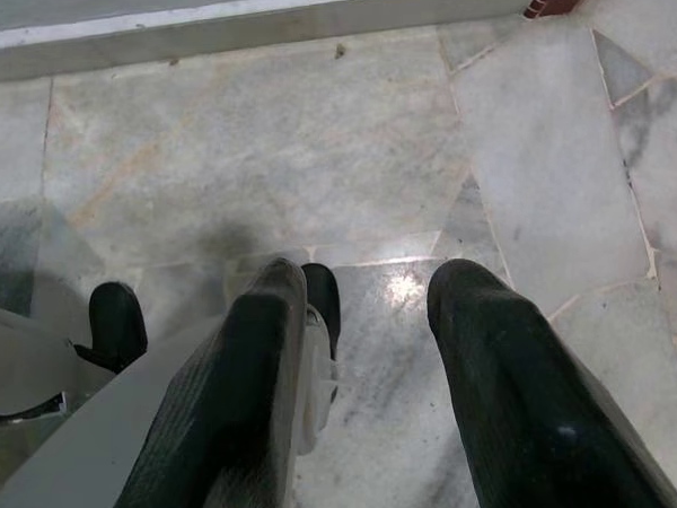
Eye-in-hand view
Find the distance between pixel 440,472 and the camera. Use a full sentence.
From the viewpoint of this photo, pixel 440,472 is 621 mm away.
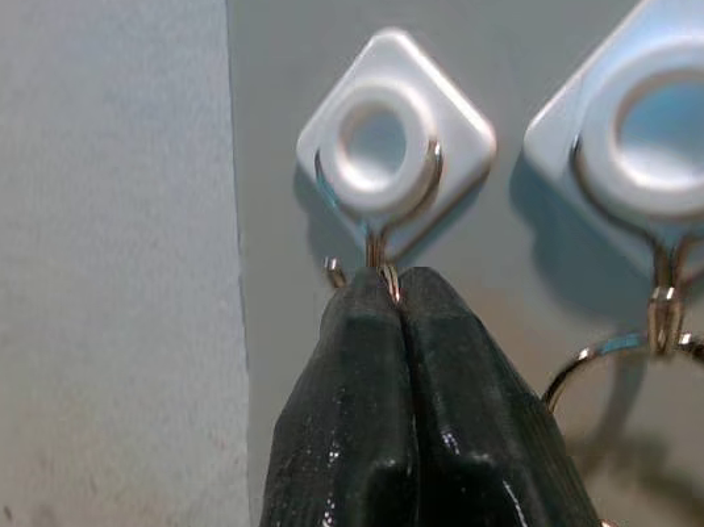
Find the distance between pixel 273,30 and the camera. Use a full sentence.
From the viewpoint of this photo, pixel 273,30 is 145 mm away.
